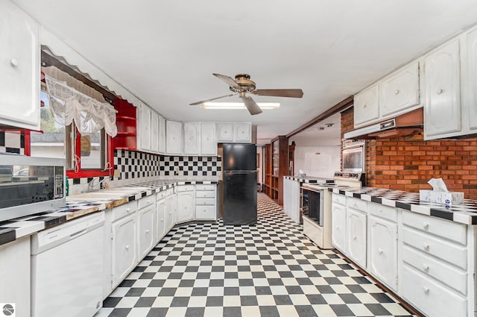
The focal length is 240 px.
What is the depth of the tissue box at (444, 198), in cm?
189.6
